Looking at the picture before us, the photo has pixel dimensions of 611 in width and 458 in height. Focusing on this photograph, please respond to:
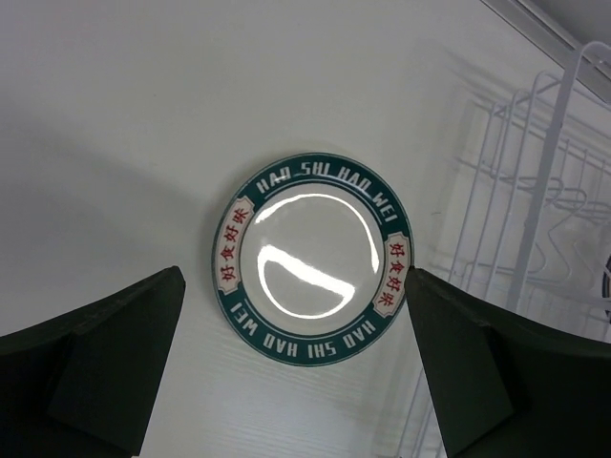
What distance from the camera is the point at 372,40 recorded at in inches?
13.44

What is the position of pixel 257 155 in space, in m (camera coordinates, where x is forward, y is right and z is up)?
(0.310, -0.043, 0.062)

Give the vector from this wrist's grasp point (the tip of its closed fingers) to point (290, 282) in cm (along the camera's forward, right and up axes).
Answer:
(17.0, -0.9, -2.7)

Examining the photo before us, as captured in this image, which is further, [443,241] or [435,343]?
[443,241]

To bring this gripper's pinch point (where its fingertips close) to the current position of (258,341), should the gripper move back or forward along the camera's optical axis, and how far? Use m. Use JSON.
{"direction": "forward", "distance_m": 0.156}

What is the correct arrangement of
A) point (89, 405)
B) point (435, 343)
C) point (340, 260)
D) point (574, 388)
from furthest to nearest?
point (340, 260), point (435, 343), point (89, 405), point (574, 388)

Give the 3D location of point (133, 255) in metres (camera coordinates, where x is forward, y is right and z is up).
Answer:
(0.282, -0.133, -0.019)

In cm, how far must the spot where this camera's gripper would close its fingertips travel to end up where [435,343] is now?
5.9

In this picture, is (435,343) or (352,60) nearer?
(435,343)

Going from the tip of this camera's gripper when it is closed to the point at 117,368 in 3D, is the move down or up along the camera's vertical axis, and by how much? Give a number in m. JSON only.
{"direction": "down", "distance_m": 0.019}

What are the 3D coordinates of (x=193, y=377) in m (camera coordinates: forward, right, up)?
(0.298, -0.093, -0.118)

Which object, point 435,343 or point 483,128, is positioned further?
point 483,128

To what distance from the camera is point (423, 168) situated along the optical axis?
1.184 feet

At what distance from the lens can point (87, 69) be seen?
0.270 meters

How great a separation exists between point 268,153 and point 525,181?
0.284 meters

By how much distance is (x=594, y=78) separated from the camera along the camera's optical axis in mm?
436

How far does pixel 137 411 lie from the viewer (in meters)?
0.111

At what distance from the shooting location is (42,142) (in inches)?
10.33

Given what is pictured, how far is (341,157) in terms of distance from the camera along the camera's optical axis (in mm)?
320

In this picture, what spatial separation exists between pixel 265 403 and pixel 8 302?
0.678 feet

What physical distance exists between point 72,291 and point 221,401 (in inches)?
5.66

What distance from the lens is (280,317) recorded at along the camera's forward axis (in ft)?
1.042

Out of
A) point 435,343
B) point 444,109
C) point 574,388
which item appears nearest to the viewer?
point 574,388

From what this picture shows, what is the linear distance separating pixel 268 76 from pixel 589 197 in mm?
394

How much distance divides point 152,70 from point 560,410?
314 millimetres

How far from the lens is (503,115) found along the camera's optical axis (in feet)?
1.286

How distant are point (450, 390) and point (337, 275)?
0.227m
